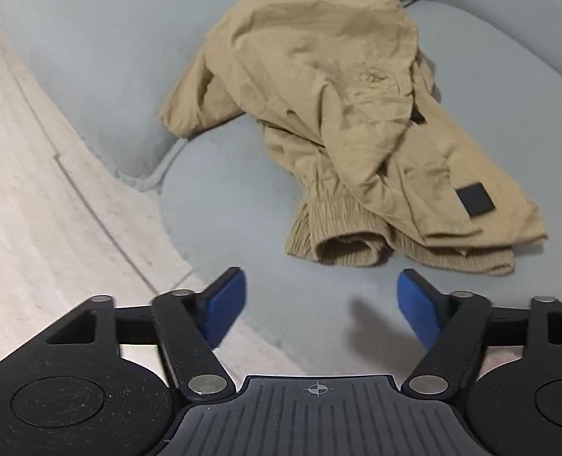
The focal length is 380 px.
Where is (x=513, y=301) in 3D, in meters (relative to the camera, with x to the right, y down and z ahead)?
(0.190, 0.067, 0.264)

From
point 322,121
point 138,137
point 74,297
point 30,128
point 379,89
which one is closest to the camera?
point 322,121

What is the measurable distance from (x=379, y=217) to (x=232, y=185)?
14.6cm

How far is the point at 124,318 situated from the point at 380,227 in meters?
0.17

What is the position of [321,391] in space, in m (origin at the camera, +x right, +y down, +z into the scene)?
(0.007, 0.029, 0.062)

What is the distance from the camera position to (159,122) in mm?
365

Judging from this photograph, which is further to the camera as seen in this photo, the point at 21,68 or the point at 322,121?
the point at 21,68

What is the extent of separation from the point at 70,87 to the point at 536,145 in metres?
0.58

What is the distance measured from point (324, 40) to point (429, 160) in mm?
161

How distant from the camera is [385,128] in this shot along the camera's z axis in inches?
9.50

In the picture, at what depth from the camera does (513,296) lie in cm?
26.6

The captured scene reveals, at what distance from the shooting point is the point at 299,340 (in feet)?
0.96

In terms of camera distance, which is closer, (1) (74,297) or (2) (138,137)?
(2) (138,137)

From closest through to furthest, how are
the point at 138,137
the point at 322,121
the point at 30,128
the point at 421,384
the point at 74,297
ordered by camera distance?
the point at 421,384, the point at 322,121, the point at 138,137, the point at 74,297, the point at 30,128

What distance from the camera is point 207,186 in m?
0.34

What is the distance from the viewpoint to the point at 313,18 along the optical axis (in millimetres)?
315

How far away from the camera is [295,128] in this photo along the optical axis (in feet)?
0.85

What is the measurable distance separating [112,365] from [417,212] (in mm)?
201

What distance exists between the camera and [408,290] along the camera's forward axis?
0.12 metres

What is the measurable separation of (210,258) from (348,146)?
16.9 centimetres

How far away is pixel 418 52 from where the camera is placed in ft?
1.14

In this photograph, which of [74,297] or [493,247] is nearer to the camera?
[493,247]

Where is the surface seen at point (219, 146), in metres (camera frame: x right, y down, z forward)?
(-0.059, -0.076, 0.345)
